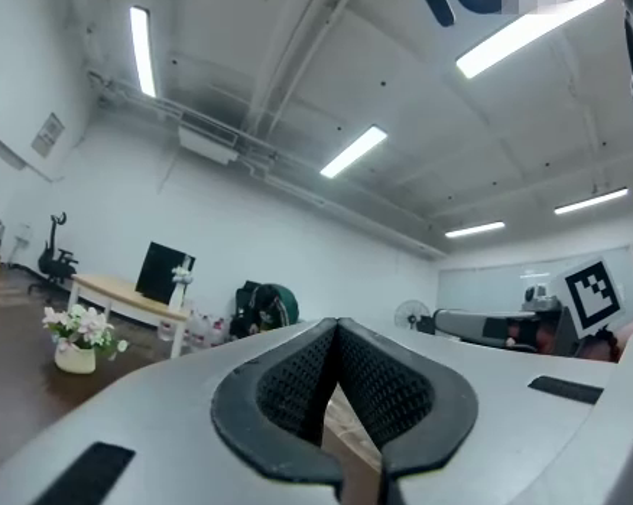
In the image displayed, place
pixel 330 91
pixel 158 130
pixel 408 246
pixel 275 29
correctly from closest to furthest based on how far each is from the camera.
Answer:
pixel 275 29, pixel 330 91, pixel 158 130, pixel 408 246

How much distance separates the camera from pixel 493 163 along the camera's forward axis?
2906mm

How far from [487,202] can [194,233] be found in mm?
5594

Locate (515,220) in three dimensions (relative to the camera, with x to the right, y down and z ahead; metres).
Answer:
(4.642, -0.573, 3.961)

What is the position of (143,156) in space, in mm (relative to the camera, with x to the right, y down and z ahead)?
(-2922, -1470, 2903)

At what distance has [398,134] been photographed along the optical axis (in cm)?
291.5

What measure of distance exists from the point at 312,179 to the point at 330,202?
660 mm

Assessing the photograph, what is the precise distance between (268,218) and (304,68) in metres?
2.501

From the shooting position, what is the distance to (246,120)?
9.771 feet

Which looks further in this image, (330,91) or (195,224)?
(195,224)

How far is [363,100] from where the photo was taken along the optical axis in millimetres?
2431

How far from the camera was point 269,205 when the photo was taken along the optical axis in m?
3.863

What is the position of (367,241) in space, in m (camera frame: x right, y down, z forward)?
(1.138, -0.226, 4.778)

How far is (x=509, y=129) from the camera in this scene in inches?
83.90

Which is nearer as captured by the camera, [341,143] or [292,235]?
[341,143]

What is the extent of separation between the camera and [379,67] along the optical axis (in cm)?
189.2

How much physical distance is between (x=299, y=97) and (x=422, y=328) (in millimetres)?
4976

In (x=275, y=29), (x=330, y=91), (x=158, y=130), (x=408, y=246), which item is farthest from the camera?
(x=408, y=246)

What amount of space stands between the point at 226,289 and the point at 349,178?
320.4 cm

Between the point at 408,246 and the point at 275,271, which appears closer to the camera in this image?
the point at 275,271

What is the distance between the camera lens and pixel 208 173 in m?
3.412

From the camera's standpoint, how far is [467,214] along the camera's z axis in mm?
4631

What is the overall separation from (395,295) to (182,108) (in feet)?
17.943
